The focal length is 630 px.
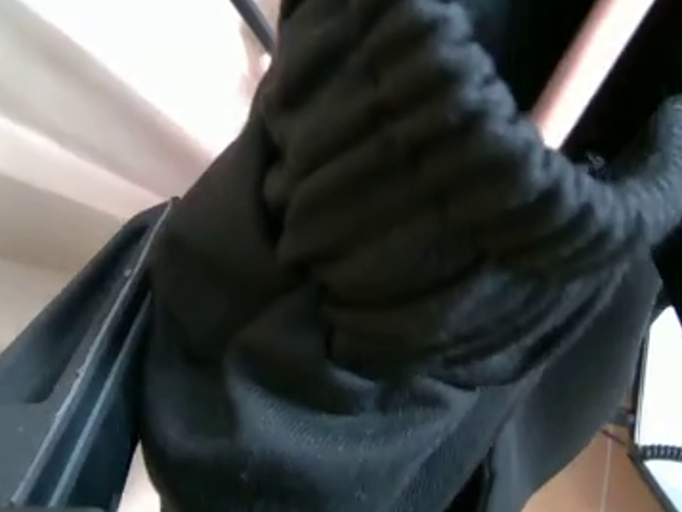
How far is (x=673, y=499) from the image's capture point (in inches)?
38.49

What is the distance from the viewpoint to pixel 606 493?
1052 millimetres

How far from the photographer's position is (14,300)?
776 millimetres

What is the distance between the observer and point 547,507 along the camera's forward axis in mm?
1088

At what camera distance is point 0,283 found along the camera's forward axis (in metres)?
0.745

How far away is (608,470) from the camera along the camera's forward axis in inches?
41.83

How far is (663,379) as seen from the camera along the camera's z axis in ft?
2.939
